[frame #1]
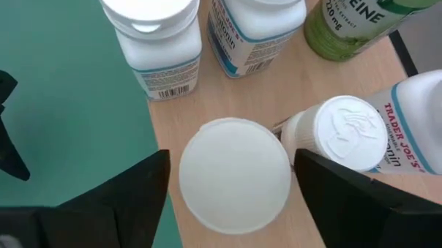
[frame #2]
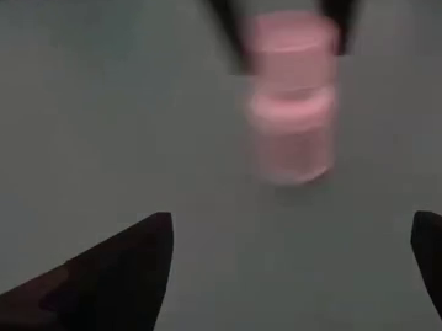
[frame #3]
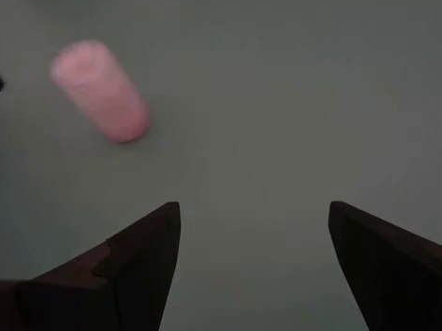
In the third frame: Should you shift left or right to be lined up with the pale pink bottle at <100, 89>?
left
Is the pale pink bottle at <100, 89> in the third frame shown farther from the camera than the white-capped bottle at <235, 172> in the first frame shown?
yes
